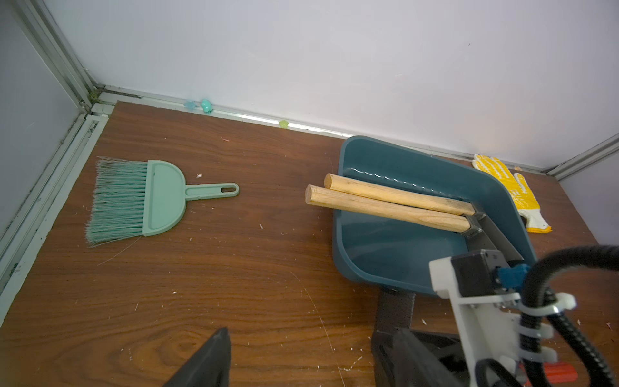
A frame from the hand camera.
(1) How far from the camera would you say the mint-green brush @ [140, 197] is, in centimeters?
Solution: 31.7cm.
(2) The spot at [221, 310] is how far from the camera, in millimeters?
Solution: 282mm.
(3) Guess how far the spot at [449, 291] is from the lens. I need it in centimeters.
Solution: 17.5cm.
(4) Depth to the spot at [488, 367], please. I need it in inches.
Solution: 5.6in.
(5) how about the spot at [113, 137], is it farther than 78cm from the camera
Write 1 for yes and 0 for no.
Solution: 0
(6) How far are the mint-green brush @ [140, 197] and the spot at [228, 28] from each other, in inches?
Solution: 10.8in.
